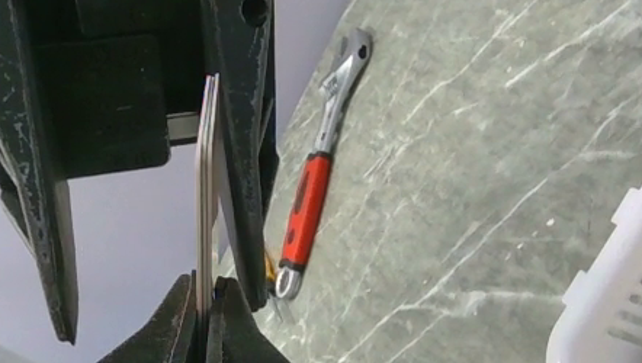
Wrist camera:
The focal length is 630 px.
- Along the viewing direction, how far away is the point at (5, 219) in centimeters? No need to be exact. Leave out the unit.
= 71
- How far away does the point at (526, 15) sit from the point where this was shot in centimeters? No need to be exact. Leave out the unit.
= 40
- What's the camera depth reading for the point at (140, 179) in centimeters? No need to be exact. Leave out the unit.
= 74
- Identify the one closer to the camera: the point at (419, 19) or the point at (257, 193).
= point at (257, 193)
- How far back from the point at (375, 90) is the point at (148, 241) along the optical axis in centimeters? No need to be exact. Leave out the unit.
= 23
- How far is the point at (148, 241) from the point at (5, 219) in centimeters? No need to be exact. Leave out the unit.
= 18
